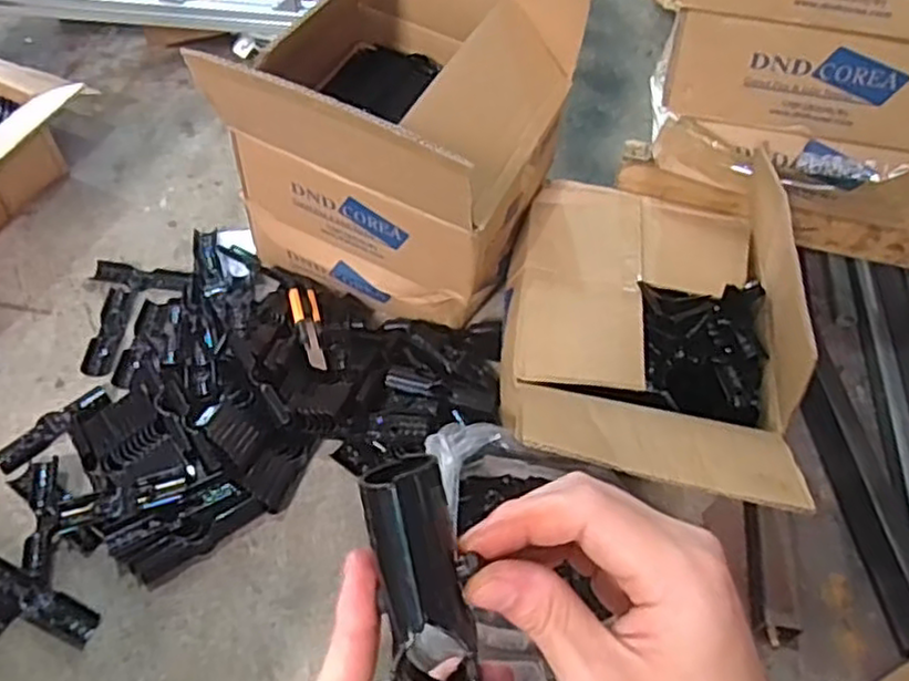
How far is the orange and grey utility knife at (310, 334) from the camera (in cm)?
92.4
